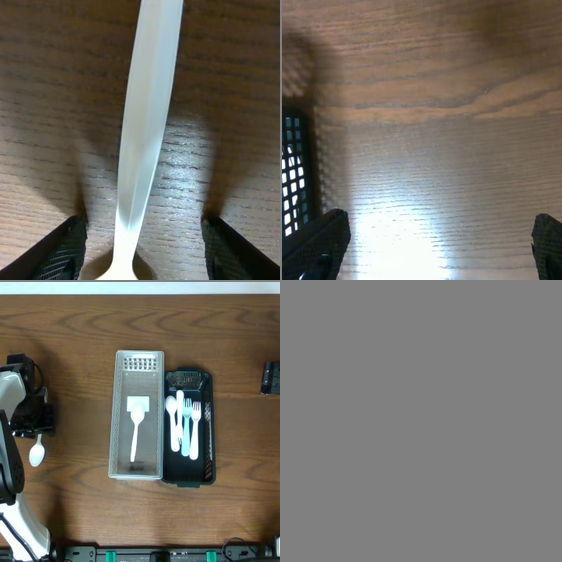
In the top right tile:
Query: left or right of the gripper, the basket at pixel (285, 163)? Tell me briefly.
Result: To center on the basket at pixel (285, 163), the arm must translate left.
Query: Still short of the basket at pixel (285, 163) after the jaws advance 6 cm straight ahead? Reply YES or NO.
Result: YES
